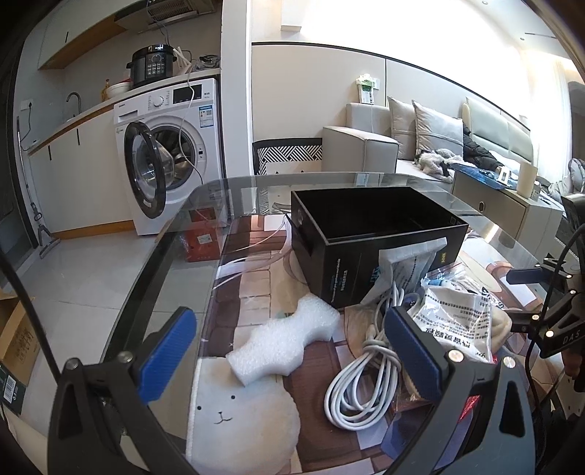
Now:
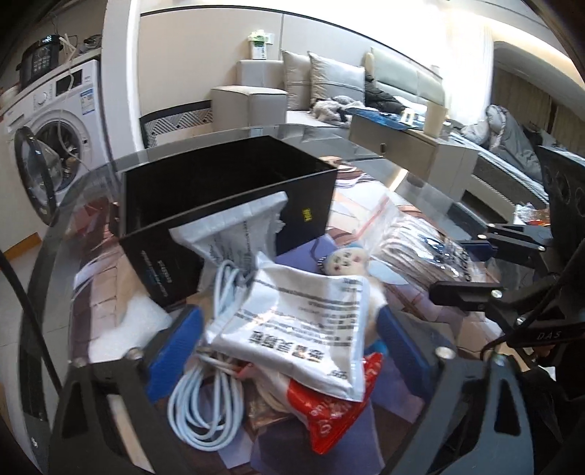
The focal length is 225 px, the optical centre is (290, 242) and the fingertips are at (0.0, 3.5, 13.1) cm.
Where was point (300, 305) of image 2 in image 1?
[454, 313]
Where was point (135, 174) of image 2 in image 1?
[309, 193]
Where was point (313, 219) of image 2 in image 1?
[445, 262]
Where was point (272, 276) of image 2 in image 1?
[436, 294]
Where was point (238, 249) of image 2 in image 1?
[404, 275]
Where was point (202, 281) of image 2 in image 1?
[367, 296]
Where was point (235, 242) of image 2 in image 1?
[405, 269]
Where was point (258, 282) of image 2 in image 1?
[428, 296]
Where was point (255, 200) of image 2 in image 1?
[431, 240]
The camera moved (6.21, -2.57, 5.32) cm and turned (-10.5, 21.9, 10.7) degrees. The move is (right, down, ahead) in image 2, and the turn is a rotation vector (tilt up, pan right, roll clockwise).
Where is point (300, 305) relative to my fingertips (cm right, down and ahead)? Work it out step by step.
In image 1: (454, 313)
Lens distortion: too large to triangulate
Estimated depth ≈ 11.0 cm
Right of the camera = (x − centre x) × depth ÷ focal length = (300 − 290) × 11.0 ÷ 225 = 0.5 cm
Down from the camera = (y − centre y) × depth ÷ focal length = (305 − 242) × 11.0 ÷ 225 = 3.1 cm
Offset = (right, down, depth) − fingertips = (0.5, 3.1, 11.0) − (0.0, 3.5, 13.1) = (0.5, -0.4, -2.1) cm
Between the fingers? yes
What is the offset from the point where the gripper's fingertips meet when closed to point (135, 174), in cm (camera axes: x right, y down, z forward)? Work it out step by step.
In image 1: (309, 193)
Lens distortion: too large to triangulate
Estimated depth ≈ 17.6 cm
Right of the camera ≈ -15.4 cm
Down from the camera ≈ -6.8 cm
Offset = (right, down, depth) − fingertips = (-15.4, -6.8, 17.6) − (0.0, 3.5, 13.1) = (-15.4, -10.3, 4.5) cm
Between the fingers? no
